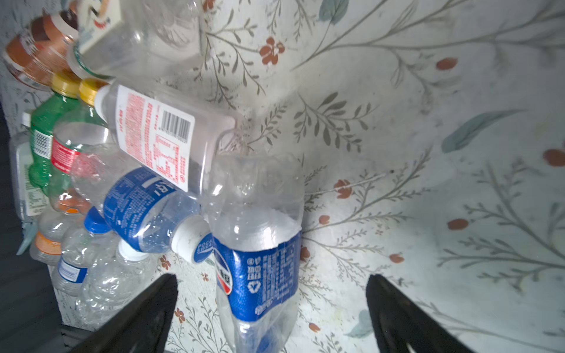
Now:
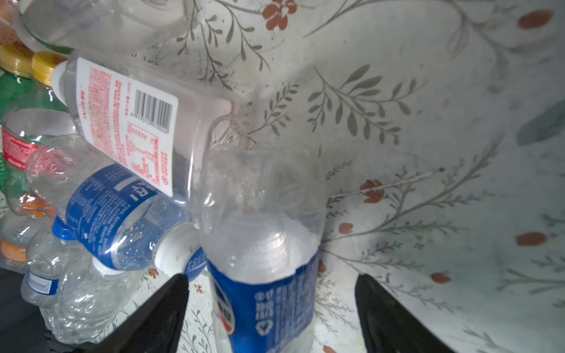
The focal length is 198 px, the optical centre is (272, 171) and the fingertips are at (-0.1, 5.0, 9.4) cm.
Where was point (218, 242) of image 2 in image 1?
[222, 222]
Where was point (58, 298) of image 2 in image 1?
[88, 280]
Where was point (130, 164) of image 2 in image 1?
[155, 167]
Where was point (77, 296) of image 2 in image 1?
[105, 278]
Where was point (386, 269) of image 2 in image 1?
[355, 252]
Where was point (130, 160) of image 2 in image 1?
[156, 163]
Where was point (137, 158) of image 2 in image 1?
[161, 161]
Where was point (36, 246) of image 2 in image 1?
[70, 238]
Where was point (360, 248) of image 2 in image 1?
[335, 236]
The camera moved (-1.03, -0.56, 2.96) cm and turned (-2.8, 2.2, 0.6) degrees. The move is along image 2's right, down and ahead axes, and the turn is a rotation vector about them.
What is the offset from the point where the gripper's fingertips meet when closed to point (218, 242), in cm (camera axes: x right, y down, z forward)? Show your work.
Match in image 1: (222, 222)
Lens distortion: small
With the camera's turn undone = (222, 222) rotated by (2.8, -2.2, -0.6) degrees = (215, 213)
Disparity in y = 213 - 242 = -29 px
Pixels from centre = 213 - 171 = 42 px
Depth = (focal length * move down - pixels from centre * move ahead) / disparity = (198 * (-0.56) - 42 * 2.96) / (-29) = (-110.88 - 124.32) / (-29) = -235.2 / (-29) = 8.1 cm
Right of the camera ≈ -2.2 cm
Down from the camera ≈ 2.7 cm
From the fingertips = (right, down, depth) - fingertips = (-2.2, 2.7, 8.1) - (-0.1, 5.0, 9.4) = (-2.1, -2.3, -1.3) cm
Would closing now pinch that exact spot? no
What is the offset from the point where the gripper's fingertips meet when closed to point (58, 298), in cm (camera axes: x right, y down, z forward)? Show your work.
Match in image 1: (88, 280)
Lens distortion: small
With the camera's turn undone = (88, 280) rotated by (2.8, -2.2, -0.6) degrees = (80, 273)
Disparity in y = 273 - 298 = -25 px
Pixels from centre = 273 - 171 = 102 px
Depth = (focal length * move down - pixels from centre * move ahead) / disparity = (198 * (-0.56) - 102 * 2.96) / (-25) = (-110.88 - 301.92) / (-25) = -412.8 / (-25) = 16.5 cm
Right of the camera ≈ -17.8 cm
Down from the camera ≈ 10.0 cm
From the fingertips = (right, down, depth) - fingertips = (-17.8, 10.0, 16.5) - (-0.1, 5.0, 9.4) = (-17.7, 5.0, 7.1) cm
Would closing now pinch that exact spot? no
